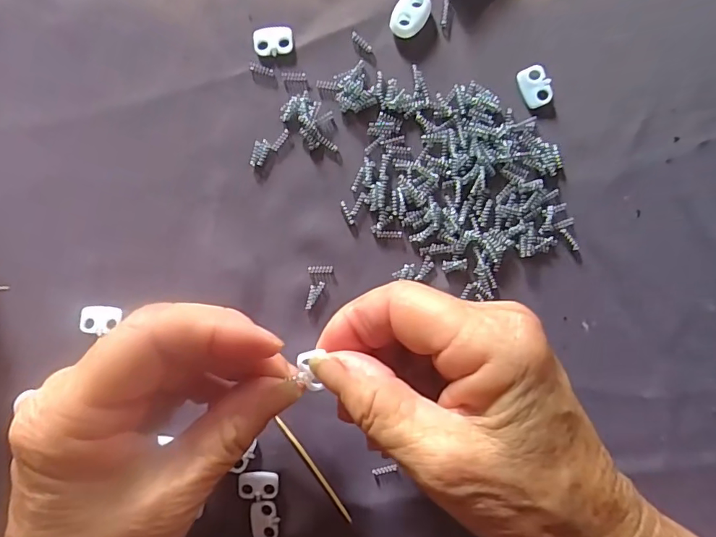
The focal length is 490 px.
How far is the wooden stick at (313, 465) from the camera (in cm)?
22.6
